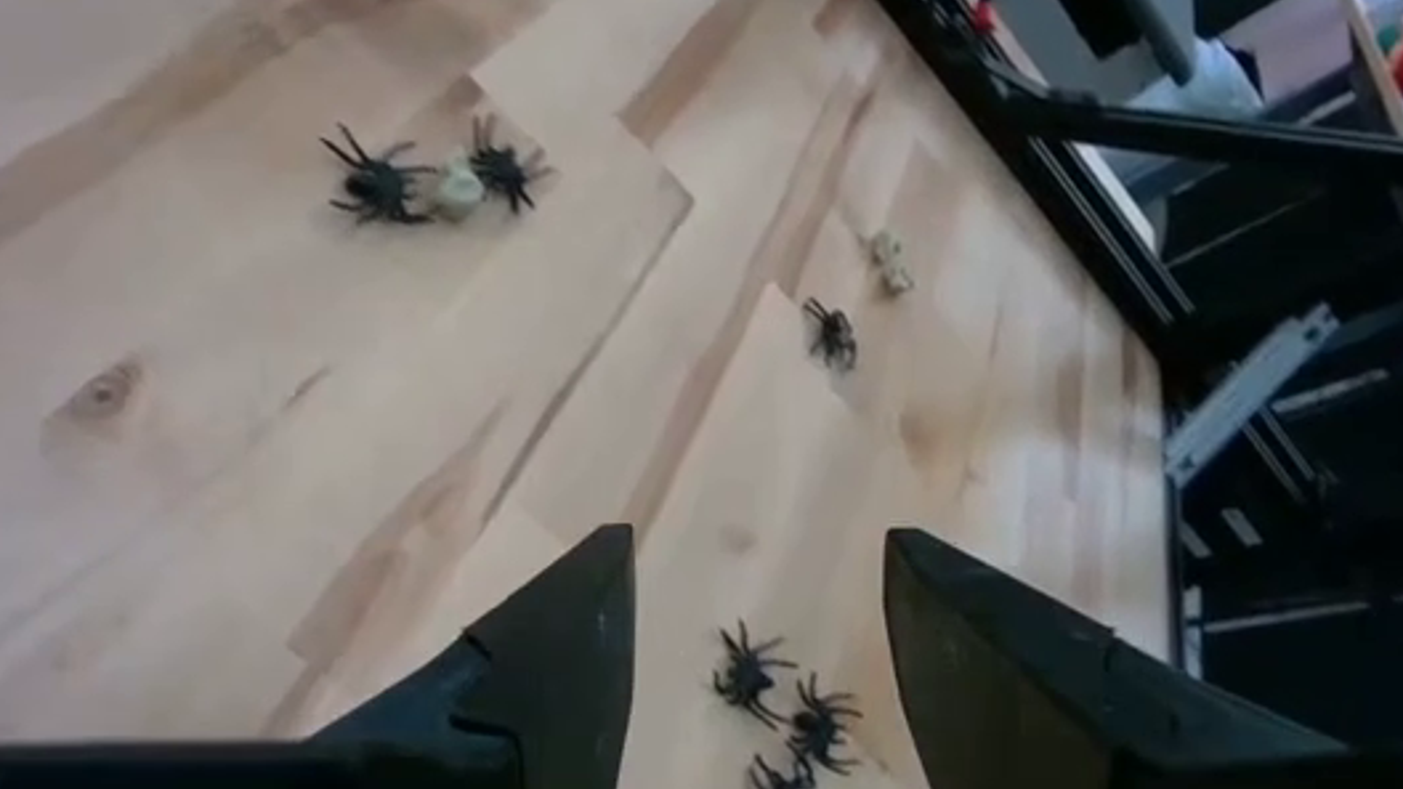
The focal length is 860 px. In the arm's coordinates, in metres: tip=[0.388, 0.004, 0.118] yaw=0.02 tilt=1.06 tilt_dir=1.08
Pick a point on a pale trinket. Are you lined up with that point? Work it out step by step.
Pale trinket: pixel (894, 259)
Spot straight below the gripper: (374, 707)
Gap right in the picture ≈ 0.213 m
Gap up in the picture ≈ 0.234 m
Picture right, in the arm's axes = (cos(yaw), sin(yaw)) = (cos(0.02), sin(0.02)) = (1.000, 0.020)
Picture up, in the arm's axes = (-sin(yaw), cos(yaw)) = (-0.020, 1.000)
Move = gap right * picture right + gap up * picture up = 0.213 * (1.000, 0.020) + 0.234 * (-0.020, 1.000) = (0.208, 0.238) m
New position = tip + move = (0.388, 0.004) + (0.208, 0.238) = (0.596, 0.242) m
Distance to move = sqrt(0.208^2 + 0.238^2) = 0.316 m
Lined up (within 0.02 m)? 0.316 >= 0.02, so no
